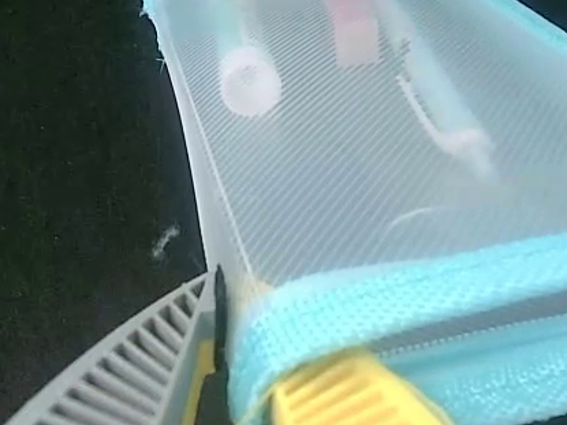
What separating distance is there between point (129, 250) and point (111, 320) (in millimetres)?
31

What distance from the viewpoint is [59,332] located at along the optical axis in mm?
274

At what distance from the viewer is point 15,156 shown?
278mm

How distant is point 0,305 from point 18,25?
12.5 cm

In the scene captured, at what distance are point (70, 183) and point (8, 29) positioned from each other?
7.6 cm

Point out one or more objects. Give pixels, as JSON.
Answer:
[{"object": "white-capped pen", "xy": [242, 66]}, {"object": "pink eraser", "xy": [347, 15]}]

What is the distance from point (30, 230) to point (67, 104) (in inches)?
2.29

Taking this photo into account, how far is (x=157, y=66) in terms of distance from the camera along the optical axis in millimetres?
280

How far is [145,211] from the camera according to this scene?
0.277 metres

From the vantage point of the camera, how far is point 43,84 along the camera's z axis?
28.0 cm

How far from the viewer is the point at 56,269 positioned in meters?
0.275

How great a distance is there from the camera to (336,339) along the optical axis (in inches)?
3.97

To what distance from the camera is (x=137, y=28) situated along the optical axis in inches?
11.07

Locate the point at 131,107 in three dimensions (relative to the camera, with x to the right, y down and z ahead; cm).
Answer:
(-6.8, -4.7, 27.9)

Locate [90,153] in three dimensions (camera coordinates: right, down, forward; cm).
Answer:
(-8.6, -2.6, 27.8)
